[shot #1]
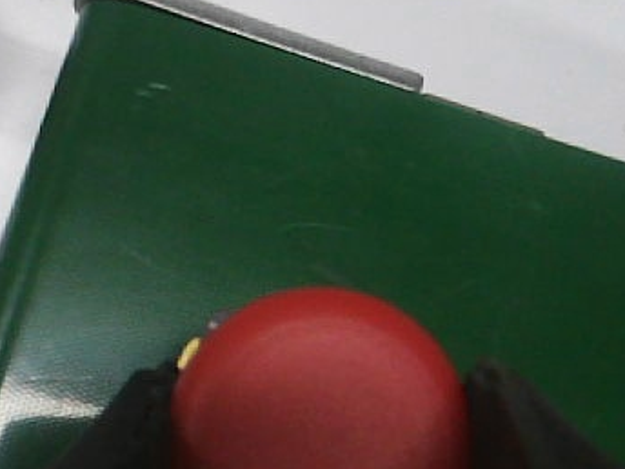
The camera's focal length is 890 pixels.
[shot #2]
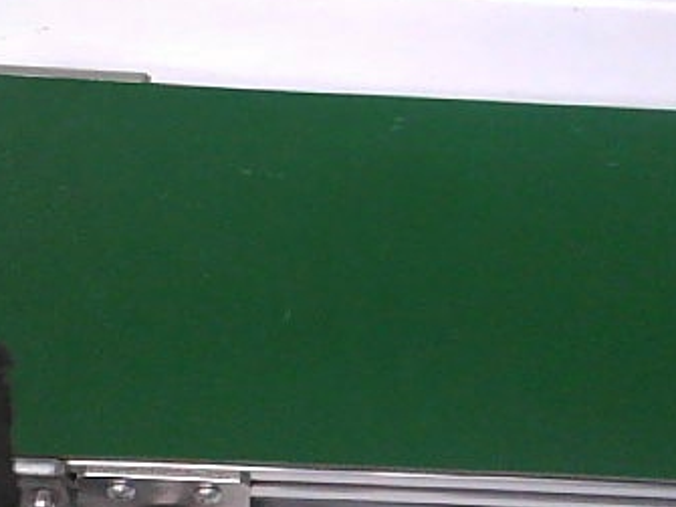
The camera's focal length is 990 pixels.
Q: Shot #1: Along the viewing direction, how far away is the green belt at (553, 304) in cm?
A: 20.2 centimetres.
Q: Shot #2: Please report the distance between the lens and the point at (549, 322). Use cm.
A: 31.7 centimetres.
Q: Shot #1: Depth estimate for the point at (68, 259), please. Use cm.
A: 18.2 centimetres.
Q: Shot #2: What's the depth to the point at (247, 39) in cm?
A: 48.0 centimetres.
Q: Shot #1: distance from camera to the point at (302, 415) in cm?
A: 11.3 centimetres.
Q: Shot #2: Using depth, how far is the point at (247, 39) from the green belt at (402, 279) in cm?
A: 20.4 centimetres.
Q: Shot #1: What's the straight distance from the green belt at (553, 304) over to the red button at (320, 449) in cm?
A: 10.5 centimetres.
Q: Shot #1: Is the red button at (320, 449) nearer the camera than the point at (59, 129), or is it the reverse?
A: The red button at (320, 449).
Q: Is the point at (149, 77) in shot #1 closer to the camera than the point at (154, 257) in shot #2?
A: Yes.
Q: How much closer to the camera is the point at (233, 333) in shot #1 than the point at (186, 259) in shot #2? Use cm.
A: 20.7 centimetres.
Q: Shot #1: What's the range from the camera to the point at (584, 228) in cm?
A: 20.8 centimetres.
